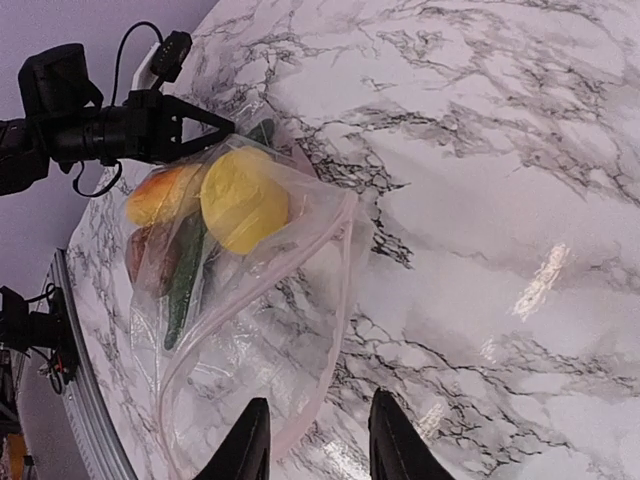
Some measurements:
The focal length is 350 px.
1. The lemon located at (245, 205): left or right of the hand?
Left.
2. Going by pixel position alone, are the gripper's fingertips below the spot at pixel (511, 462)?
No.
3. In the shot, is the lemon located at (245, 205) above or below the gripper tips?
Above.
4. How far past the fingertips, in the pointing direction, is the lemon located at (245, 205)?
Approximately 16.0 centimetres.
